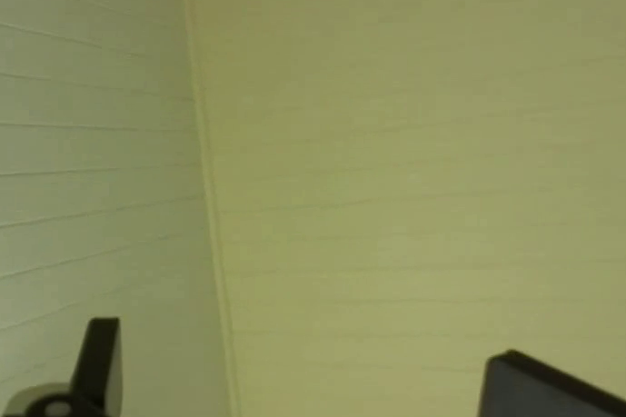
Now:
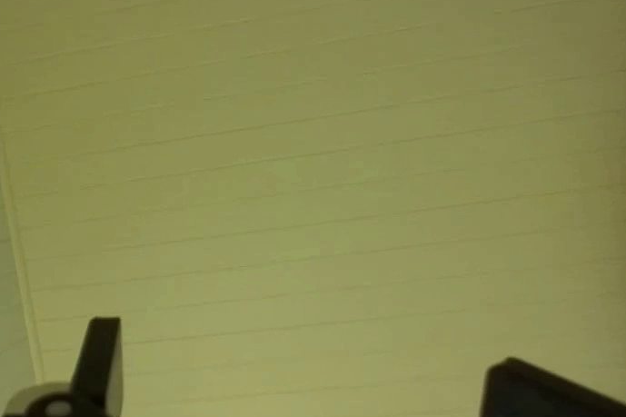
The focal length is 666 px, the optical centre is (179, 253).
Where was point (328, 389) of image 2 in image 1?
[526, 254]
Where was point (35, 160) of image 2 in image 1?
[225, 10]
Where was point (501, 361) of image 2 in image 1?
on the gripper
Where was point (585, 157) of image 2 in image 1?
out of view
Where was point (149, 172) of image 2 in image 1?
[338, 14]
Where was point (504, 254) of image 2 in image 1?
out of view
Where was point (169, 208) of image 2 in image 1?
[357, 53]
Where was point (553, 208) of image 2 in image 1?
out of view
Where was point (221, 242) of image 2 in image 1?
[412, 88]
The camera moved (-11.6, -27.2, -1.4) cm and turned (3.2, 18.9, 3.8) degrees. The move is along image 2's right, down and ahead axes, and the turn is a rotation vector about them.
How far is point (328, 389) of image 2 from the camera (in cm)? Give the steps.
In image 1: (526, 254)
Lens distortion: small
Without the rotation = (526, 254) rotated by (-3.2, -18.9, -3.8) degrees = (281, 276)
Disparity in y = 276 - 389 = -113 px
Pixels from centre = 276 - 253 = 23 px
Depth = (focal length * move down - pixels from centre * move ahead) / disparity = (666 * (-27.2) - 23 * (-1.4)) / (-113) = (-18115.2 - (-32.2)) / (-113) = -18083 / (-113) = 160.0 cm
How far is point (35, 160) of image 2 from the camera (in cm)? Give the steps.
In image 1: (225, 10)
Lens distortion: small
Without the rotation = (225, 10) rotated by (-3.2, -18.9, -3.8) degrees = (-13, 49)
Disparity in y = 49 - 160 = -111 px
Pixels from centre = 49 - 253 = -204 px
Depth = (focal length * move down - pixels from centre * move ahead) / disparity = (666 * (-27.2) - (-204) * (-1.4)) / (-111) = (-18115.2 - 285.6) / (-111) = -18400.8 / (-111) = 165.8 cm
